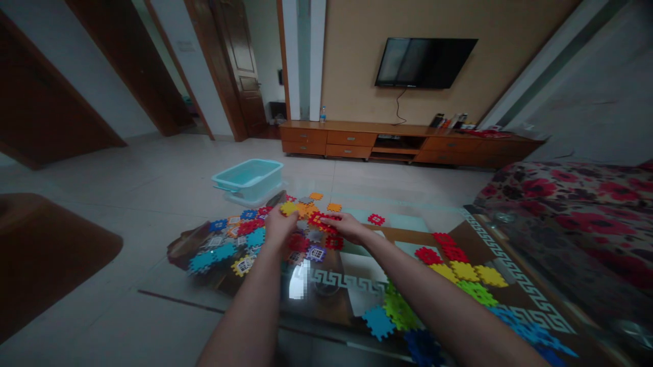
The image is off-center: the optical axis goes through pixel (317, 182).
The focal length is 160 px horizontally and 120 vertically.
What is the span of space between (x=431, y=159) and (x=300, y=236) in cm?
182.5

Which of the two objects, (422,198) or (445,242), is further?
(422,198)

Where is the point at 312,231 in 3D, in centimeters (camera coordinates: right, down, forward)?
(-1.7, 20.9, 51.2)

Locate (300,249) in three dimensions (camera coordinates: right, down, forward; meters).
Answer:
(-0.050, 0.251, 0.452)

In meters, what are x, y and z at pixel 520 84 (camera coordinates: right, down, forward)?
(1.776, -1.140, 1.375)

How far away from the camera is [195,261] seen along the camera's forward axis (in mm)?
420

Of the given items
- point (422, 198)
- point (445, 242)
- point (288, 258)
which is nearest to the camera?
point (288, 258)

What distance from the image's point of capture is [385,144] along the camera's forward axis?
6.251ft

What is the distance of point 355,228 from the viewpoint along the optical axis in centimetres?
37.0

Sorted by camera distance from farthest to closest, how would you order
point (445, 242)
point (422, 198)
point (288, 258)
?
point (422, 198) → point (445, 242) → point (288, 258)

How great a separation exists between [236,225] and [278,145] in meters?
2.59

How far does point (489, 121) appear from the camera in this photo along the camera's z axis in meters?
1.71

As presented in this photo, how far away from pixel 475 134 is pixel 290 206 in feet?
7.12

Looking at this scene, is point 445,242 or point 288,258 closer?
point 288,258

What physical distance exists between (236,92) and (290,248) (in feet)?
8.55

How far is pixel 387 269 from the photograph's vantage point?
29.8 cm

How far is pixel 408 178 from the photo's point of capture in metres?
1.71

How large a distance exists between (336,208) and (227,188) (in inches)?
16.06

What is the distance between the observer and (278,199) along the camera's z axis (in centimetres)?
80.6

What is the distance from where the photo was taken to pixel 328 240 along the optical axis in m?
0.48

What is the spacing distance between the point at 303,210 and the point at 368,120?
1.82 meters

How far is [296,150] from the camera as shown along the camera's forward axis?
6.546 ft
